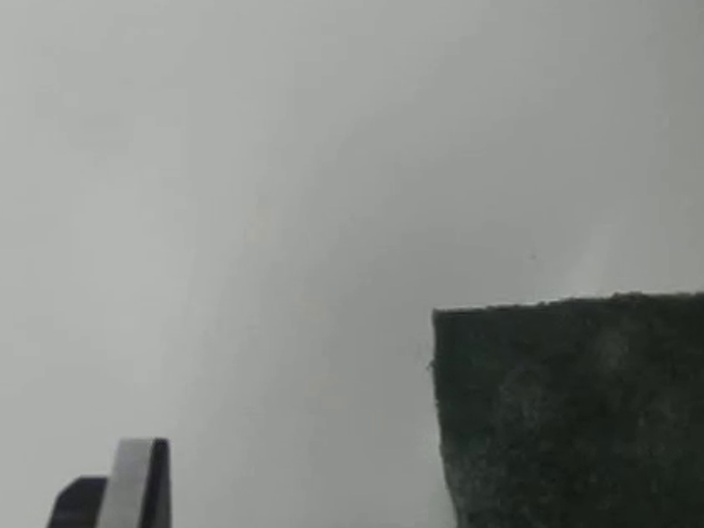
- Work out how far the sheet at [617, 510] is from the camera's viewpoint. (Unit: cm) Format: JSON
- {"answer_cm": 32.5}
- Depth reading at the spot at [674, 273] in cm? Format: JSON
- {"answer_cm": 43.8}
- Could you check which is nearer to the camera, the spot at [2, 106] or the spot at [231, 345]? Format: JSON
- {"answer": "spot at [2, 106]"}
